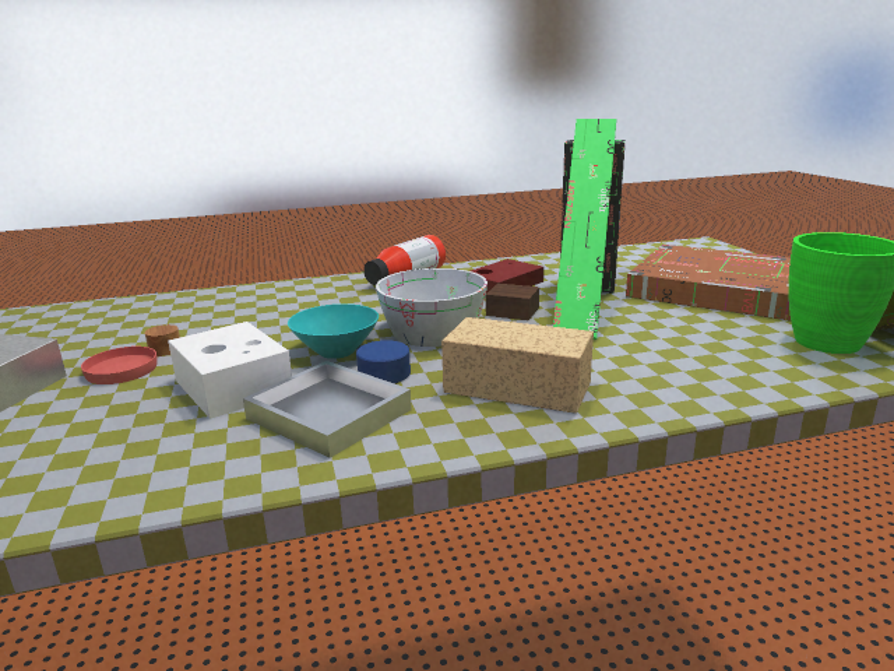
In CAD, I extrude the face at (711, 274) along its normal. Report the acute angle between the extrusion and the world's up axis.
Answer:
roughly 0 deg
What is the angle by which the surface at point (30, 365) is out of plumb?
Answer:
roughly 0 deg
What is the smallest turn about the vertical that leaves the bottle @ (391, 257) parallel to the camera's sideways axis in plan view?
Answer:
roughly 53 deg
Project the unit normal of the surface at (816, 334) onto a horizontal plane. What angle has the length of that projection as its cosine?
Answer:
roughly 17 deg
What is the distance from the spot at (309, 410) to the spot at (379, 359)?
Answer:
roughly 75 mm
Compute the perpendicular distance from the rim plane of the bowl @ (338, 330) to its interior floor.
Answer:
roughly 30 mm
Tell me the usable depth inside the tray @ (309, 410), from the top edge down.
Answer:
roughly 13 mm
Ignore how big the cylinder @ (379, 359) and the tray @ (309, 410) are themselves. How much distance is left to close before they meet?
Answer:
roughly 13 mm
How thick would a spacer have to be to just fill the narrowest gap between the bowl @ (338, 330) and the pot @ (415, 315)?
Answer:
roughly 8 mm
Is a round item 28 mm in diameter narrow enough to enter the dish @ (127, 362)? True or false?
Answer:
true
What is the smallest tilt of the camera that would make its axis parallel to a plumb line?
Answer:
roughly 68 deg
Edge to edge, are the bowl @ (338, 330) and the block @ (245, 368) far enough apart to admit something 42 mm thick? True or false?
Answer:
false
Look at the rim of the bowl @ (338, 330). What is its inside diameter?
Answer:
roughly 82 mm
